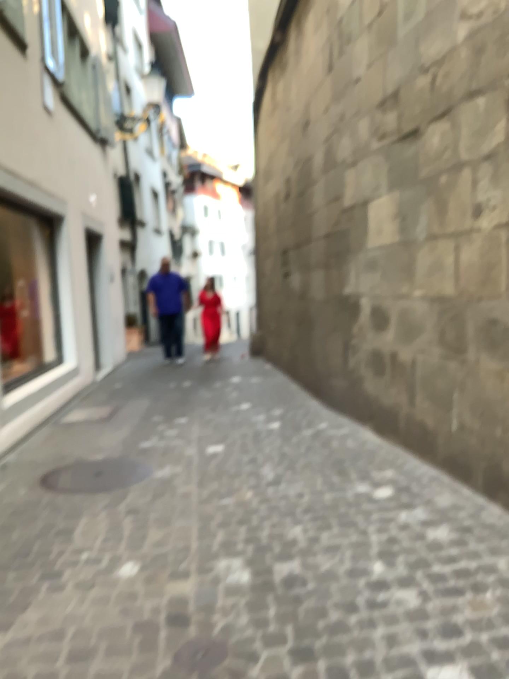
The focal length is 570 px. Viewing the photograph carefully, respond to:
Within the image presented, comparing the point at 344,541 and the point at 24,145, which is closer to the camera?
the point at 344,541

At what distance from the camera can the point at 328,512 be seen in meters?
2.92

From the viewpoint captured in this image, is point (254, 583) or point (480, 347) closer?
point (254, 583)

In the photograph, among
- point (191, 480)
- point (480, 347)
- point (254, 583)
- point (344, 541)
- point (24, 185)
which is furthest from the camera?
point (24, 185)

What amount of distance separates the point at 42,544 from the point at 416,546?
176cm

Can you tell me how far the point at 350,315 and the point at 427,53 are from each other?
197 cm

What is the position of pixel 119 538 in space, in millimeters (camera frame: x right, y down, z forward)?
(-656, 1010, 2805)

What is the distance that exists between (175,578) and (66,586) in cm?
45

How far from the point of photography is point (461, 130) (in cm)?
304

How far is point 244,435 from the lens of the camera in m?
4.57

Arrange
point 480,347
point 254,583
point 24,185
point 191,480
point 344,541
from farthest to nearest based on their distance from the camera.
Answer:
point 24,185 → point 191,480 → point 480,347 → point 344,541 → point 254,583

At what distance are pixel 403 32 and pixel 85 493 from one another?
3462mm

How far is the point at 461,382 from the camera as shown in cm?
315

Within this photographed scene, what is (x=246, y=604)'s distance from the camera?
2.15 m

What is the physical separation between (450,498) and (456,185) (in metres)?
1.65

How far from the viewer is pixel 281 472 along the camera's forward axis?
3588 millimetres

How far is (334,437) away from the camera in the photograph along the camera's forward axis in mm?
4215

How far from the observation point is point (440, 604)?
2.04m

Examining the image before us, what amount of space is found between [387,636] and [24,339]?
3641 mm

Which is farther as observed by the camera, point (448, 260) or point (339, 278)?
point (339, 278)

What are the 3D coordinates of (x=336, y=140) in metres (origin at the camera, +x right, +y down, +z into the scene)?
(0.71, -1.62, 4.85)

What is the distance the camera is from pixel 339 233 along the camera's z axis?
15.8 feet

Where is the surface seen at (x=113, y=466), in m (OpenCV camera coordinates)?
(-0.95, 0.92, 3.92)
